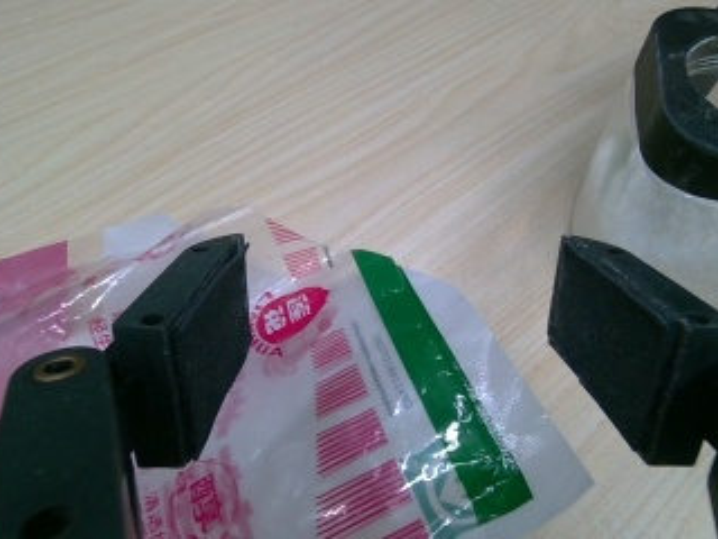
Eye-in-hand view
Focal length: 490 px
Which is at less depth: the point at x=622, y=28 or the point at x=326, y=203?
Answer: point at x=326, y=203
From the camera, how far is the point at x=382, y=382? Answer in mm. No need to be exact.
Answer: 118
How far off is the point at x=425, y=320 from the point at x=512, y=436? Answer in mm. No need to be exact.
Answer: 37
Figure out whether the point at x=492, y=239 or the point at x=512, y=436 is nearer the camera.
Answer: point at x=512, y=436
From the camera's point of view, is the point at x=425, y=320 more than 200 millimeters away?
Answer: no
Distance of the point at x=227, y=515 from the lens? Answer in mm. No need to be exact.
Answer: 110
Straight-line distance, the point at x=227, y=515 to the point at x=326, y=203? Answer in mm. No need to be exact.
Answer: 138
